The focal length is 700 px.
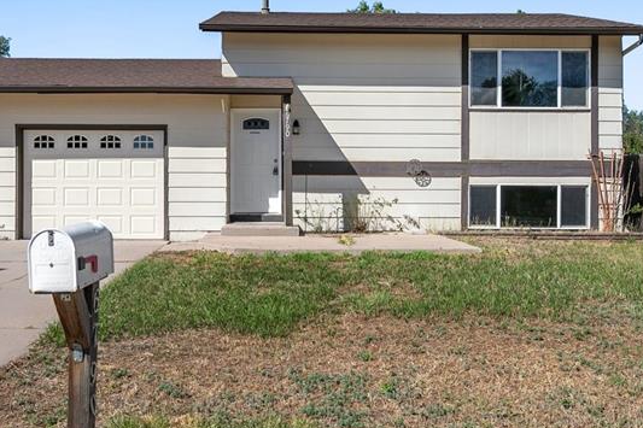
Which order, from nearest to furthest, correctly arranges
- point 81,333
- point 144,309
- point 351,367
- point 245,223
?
point 81,333, point 351,367, point 144,309, point 245,223

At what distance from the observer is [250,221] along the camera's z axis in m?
14.3

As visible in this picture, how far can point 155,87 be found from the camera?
43.0 feet

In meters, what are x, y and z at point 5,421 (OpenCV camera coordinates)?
(-1.96, 1.28, 4.30)

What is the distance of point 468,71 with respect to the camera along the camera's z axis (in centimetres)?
1477

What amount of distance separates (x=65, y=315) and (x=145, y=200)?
1127cm

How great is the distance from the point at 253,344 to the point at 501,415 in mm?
2189

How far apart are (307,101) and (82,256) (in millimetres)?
12126

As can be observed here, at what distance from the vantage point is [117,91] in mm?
13167

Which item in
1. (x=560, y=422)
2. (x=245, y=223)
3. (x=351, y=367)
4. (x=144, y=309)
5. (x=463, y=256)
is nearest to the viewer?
(x=560, y=422)

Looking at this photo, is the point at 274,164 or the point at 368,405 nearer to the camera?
the point at 368,405

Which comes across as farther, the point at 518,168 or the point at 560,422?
the point at 518,168

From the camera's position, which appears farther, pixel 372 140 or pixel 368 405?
pixel 372 140

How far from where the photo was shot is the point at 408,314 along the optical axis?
6.81 metres

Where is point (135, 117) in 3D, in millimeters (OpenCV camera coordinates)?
(-3653, -1893, 13603)

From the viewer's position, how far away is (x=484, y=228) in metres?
14.7

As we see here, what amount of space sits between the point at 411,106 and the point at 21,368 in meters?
10.8

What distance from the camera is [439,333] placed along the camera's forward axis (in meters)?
6.22

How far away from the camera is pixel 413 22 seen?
1467cm

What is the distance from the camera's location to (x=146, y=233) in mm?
13759

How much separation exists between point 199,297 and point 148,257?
3.17 meters

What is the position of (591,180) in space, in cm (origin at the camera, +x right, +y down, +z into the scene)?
(560, -71, 1496)

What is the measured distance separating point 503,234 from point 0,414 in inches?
451
